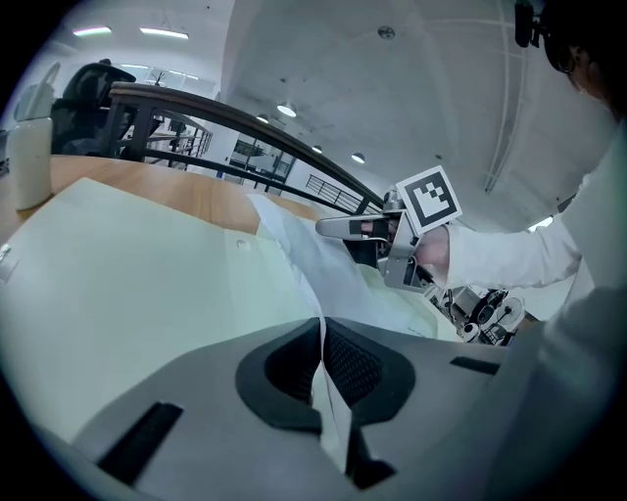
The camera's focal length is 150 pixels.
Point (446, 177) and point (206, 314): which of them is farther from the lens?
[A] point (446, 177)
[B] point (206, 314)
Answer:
A
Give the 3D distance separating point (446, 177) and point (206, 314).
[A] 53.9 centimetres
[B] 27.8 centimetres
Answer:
B
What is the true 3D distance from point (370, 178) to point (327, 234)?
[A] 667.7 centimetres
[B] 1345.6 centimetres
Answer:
A
